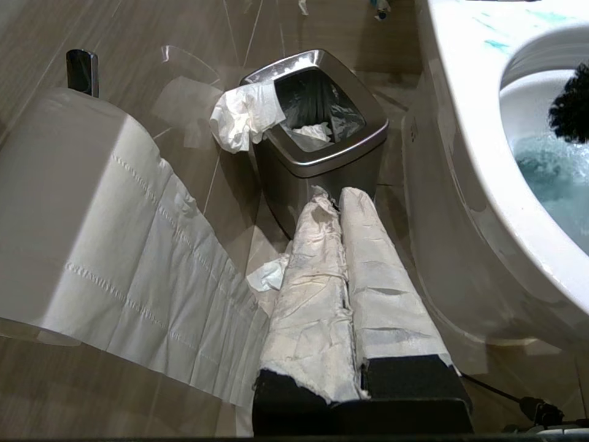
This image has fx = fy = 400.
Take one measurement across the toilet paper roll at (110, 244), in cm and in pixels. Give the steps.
True size: about 10.8 cm
Endpoints: (82, 342), (144, 128)
Size in pixels = sqrt((144 - 82)^2 + (342 - 128)^2) = 223 px
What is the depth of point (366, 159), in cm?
63.1
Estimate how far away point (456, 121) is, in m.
0.45
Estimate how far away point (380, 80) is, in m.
1.17
